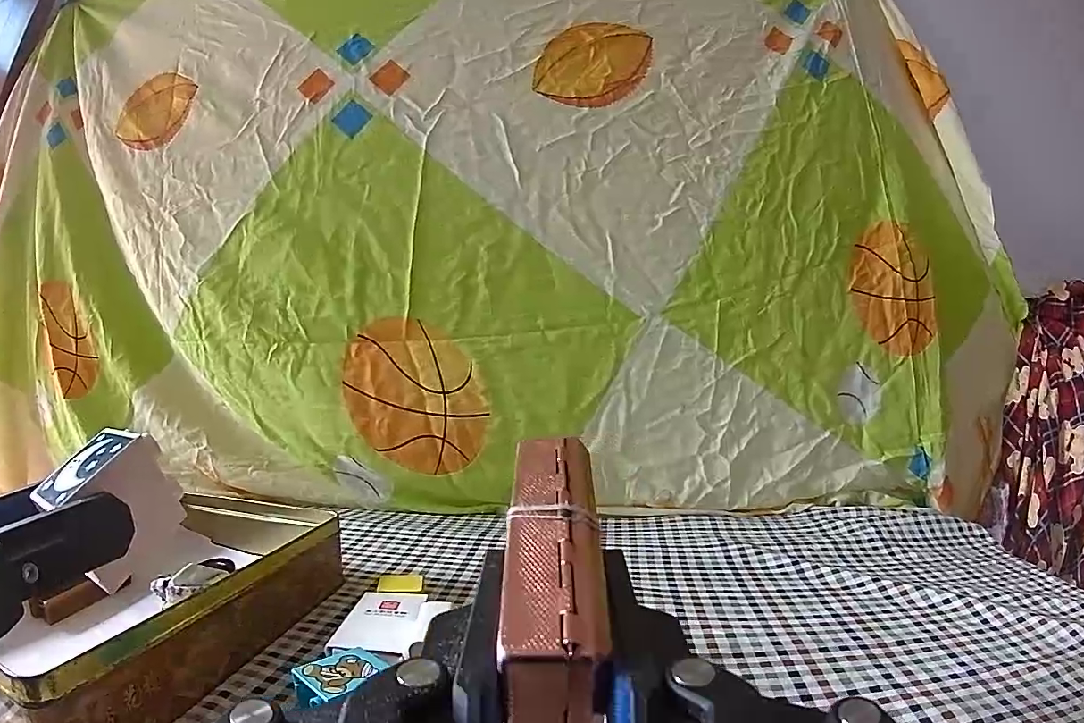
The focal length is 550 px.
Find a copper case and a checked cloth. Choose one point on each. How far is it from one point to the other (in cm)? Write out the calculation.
Copper case: pixel (549, 596), depth ≈ 9.0 cm
Checked cloth: pixel (854, 614), depth ≈ 31.3 cm
Offset in the image plane ≈ 22.9 cm
Depth offset = 31.3 − 9.0 = 22.3 cm
Straight-line distance = √(offset in the image plane² + depth offset²) = √(22.9² + 22.3²) = 32.0 cm
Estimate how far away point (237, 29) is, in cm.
48.3
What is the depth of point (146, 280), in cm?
51.4
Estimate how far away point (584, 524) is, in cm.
10.7
